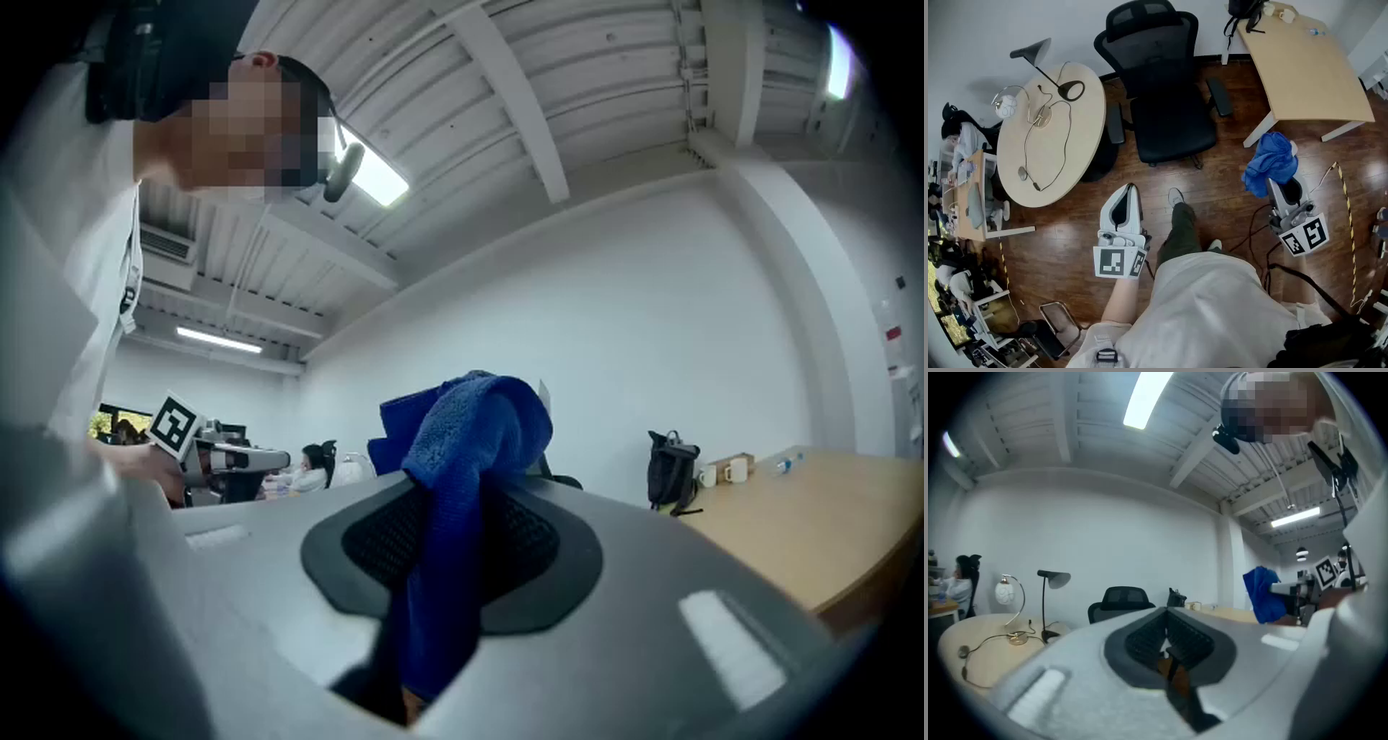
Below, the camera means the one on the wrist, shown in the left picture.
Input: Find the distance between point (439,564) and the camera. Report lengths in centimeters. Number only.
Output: 8.5
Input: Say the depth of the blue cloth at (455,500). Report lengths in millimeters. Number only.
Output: 90
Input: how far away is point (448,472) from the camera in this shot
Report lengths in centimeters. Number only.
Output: 9.2
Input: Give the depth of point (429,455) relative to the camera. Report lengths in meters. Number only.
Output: 0.095
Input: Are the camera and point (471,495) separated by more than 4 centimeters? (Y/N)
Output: Y
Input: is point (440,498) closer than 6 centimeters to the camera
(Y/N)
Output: N
